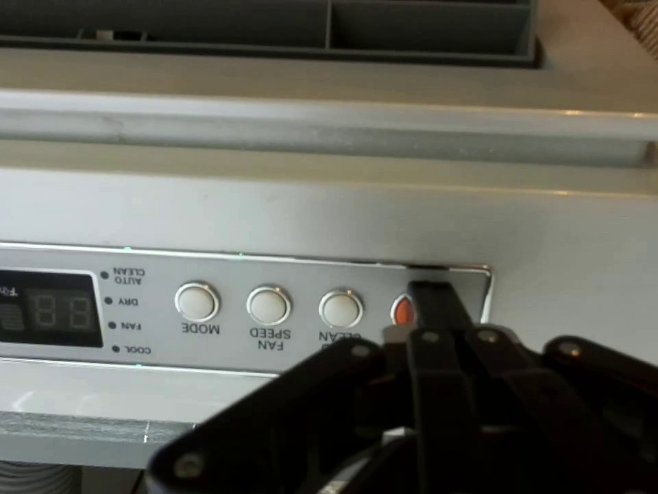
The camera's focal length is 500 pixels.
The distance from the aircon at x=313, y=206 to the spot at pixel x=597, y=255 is 96 millimetres.
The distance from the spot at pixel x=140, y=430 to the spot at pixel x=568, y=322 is 210 millimetres.
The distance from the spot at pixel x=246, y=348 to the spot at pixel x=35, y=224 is 83 millimetres.
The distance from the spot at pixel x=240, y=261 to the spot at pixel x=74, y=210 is 57 millimetres.
